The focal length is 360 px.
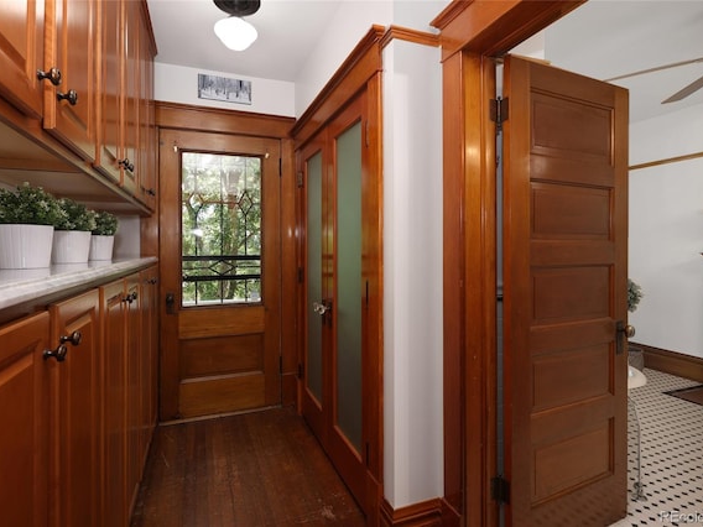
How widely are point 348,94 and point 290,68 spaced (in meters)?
1.20

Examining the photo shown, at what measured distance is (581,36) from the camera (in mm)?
2536

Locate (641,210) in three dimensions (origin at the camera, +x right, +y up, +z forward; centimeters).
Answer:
(342, 62, 436)

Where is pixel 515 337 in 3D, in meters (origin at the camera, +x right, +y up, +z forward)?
(0.67, -0.30, 1.50)

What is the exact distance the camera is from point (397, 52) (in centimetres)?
152

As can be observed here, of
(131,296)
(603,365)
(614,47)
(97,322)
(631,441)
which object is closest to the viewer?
(97,322)

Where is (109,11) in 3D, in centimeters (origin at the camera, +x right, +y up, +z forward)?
(-86, 89, 127)

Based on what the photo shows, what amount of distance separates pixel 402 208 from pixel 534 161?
1.90 ft

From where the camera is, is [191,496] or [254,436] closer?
[191,496]

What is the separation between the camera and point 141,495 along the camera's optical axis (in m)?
1.92

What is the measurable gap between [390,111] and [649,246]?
4305mm

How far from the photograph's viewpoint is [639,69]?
3077 millimetres

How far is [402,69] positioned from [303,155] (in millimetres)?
1426

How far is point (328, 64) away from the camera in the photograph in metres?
2.26

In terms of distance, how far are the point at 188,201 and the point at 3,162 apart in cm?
192

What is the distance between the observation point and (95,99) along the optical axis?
1.10 m

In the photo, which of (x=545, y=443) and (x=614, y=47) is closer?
(x=545, y=443)

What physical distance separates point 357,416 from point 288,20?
93.3 inches

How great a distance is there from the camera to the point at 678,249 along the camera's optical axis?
4.02m

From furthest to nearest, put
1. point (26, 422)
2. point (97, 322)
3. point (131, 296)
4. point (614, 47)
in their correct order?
point (614, 47)
point (131, 296)
point (97, 322)
point (26, 422)

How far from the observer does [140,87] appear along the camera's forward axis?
198 cm

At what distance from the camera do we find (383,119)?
5.29ft

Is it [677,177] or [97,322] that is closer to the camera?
[97,322]
